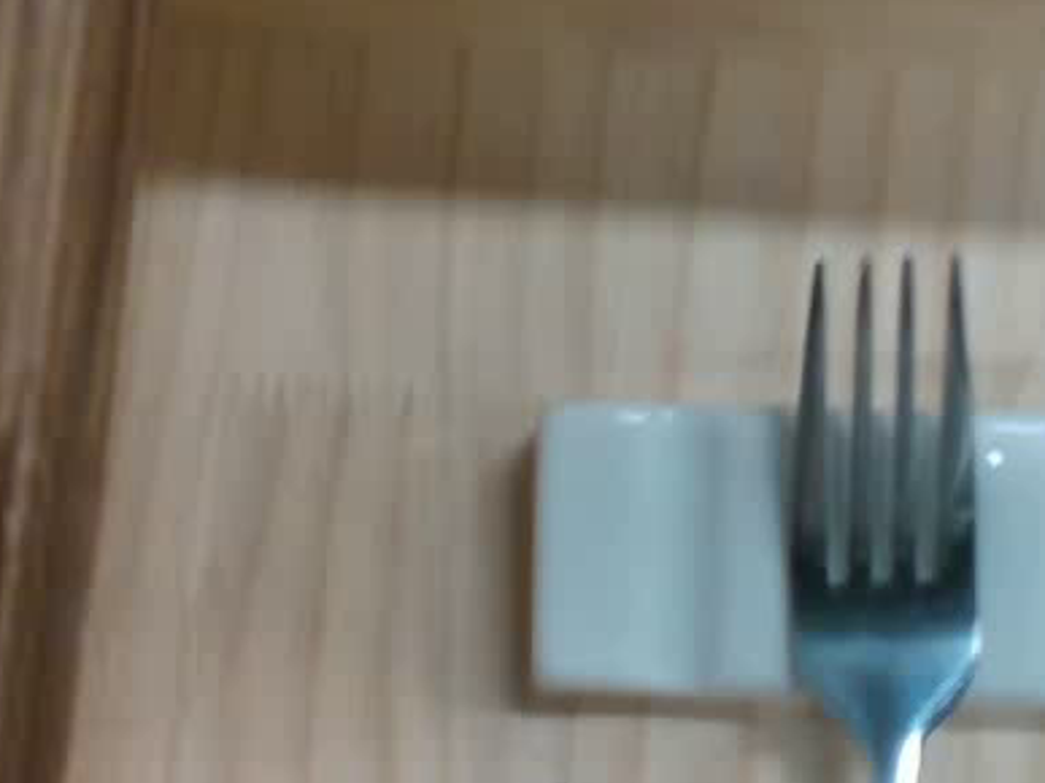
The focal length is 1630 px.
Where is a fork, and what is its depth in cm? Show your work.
Location: (881, 533)
Endpoints: (801, 680), (971, 675)
Size in pixels = sqrt((971 - 801)**2 + (680 - 675)**2) = 170 px
Actual size ~ 2.5 cm
Depth = focal length * actual size / size in pixels = 1630 * 2.5 / 170 = 24.0 cm
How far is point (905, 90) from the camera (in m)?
0.27
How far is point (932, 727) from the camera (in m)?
0.25
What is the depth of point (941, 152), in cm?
27.2
